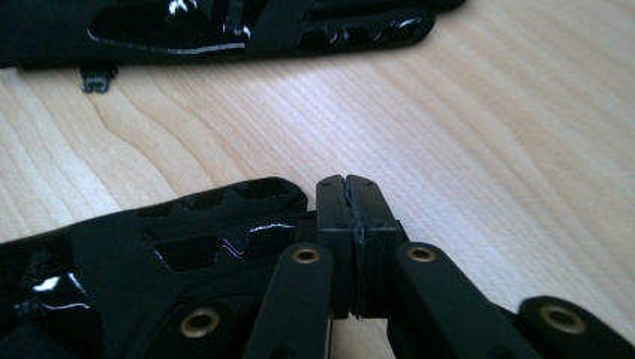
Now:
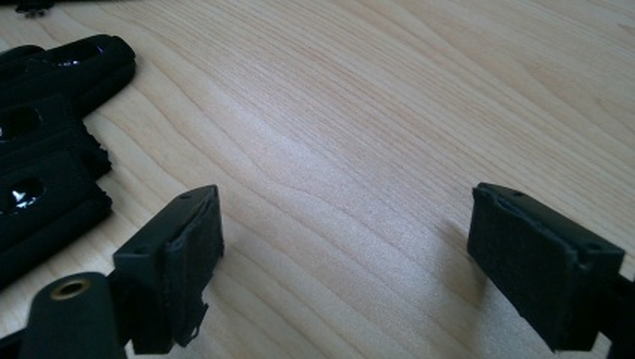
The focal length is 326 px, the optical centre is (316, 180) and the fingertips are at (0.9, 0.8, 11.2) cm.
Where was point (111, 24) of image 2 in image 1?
[167, 112]
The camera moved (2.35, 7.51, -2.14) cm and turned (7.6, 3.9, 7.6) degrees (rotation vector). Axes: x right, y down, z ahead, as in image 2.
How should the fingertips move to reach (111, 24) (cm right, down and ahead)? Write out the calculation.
In image 1: (167, 112)
Lens distortion: small
Without the rotation = (167, 112) rotated by (-7.6, -3.9, -7.6) degrees = (137, 177)
Shift in y = 177 - 24 = 153 px
Pixels from centre = 177 - 180 = -3 px
Depth = (focal length * move down - pixels from centre * move ahead) / shift = (326 * 7.51 - (-3) * (-2.14)) / 153 = (2448.26 - 6.42) / 153 = 2441.84 / 153 = 16.0 cm
Right of the camera = (x - centre x) * depth / focal length = (111 - 316) * 16.0 / 326 = -10.1 cm
Down from the camera = (y - centre y) * depth / focal length = (24 - 180) * 16.0 / 326 = -7.7 cm
From the fingertips = (right, down, depth) - fingertips = (-10.1, -7.7, 16.0) - (0.9, 0.8, 11.2) = (-11.0, -8.5, 4.8) cm
Between the fingers? no
